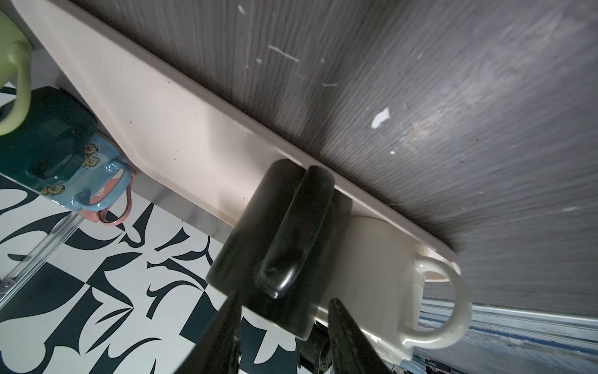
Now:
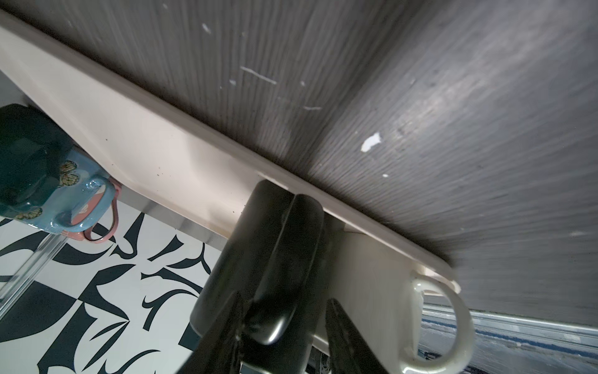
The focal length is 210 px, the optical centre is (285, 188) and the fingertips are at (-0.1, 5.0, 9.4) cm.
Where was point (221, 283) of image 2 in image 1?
[231, 259]
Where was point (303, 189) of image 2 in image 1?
[316, 164]
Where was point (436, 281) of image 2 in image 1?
[438, 261]
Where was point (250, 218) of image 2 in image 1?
[261, 198]
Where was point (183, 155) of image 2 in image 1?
[203, 137]
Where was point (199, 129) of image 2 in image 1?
[223, 106]
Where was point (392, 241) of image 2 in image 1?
[397, 220]
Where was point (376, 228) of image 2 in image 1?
[382, 207]
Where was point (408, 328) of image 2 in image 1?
[409, 305]
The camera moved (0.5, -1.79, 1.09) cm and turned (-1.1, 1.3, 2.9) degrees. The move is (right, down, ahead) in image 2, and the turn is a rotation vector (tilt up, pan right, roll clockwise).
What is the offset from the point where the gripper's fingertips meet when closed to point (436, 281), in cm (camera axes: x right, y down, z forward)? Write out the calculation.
In image 1: (438, 261)
Lens distortion: small
Without the rotation = (438, 261) rotated by (1.1, -1.3, -2.9) degrees = (433, 248)
Shift in y = 248 − 281 = -33 px
Pixels from centre = 248 − 188 = 60 px
Depth = (focal length × move down − pixels from centre × move ahead) ÷ shift = (210 × (-1.79) − 60 × 1.09) ÷ (-33) = (-375.9 − 65.4) ÷ (-33) = -441.3 ÷ (-33) = 13.4 cm
Right of the camera ≈ 9.7 cm
Down from the camera ≈ 5.6 cm
From the fingertips = (right, down, depth) − fingertips = (9.7, 5.6, 13.4) − (-0.1, 5.0, 9.4) = (9.8, 0.6, 4.0) cm
If I closed now, would that point be between the fingertips? no
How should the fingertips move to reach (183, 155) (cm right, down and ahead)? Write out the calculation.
In image 1: (203, 137)
Lens distortion: small
Without the rotation = (203, 137) rotated by (1.1, -1.3, -2.9) degrees = (194, 137)
Shift in y = 137 − 155 = -18 px
Pixels from centre = 137 − 188 = -51 px
Depth = (focal length × move down − pixels from centre × move ahead) ÷ shift = (210 × (-1.79) − (-51) × 1.09) ÷ (-18) = (-375.9 − (-55.59)) ÷ (-18) = -320.31 ÷ (-18) = 17.8 cm
Right of the camera = (x − centre x) × depth ÷ focal length = (183 − 285) × 17.8 ÷ 210 = -8.6 cm
Down from the camera = (y − centre y) × depth ÷ focal length = (155 − 188) × 17.8 ÷ 210 = -2.8 cm
From the fingertips = (right, down, depth) − fingertips = (-8.6, -2.8, 17.8) − (-0.1, 5.0, 9.4) = (-8.5, -7.8, 8.4) cm
If I closed now, would that point be between the fingertips? no
